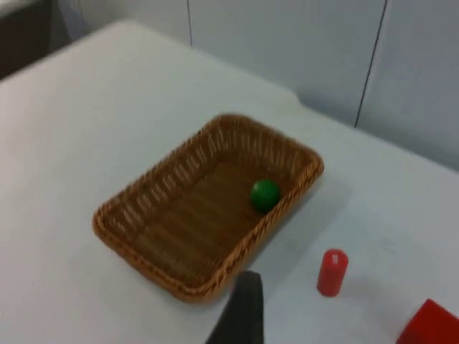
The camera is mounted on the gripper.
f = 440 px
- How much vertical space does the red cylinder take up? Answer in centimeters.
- Approximately 6.4 centimetres
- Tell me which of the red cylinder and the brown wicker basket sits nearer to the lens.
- The red cylinder
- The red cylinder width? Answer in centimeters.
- Approximately 2.7 centimetres
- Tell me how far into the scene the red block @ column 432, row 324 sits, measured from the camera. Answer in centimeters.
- Approximately 46.9 centimetres
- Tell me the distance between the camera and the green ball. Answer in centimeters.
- Approximately 60.2 centimetres
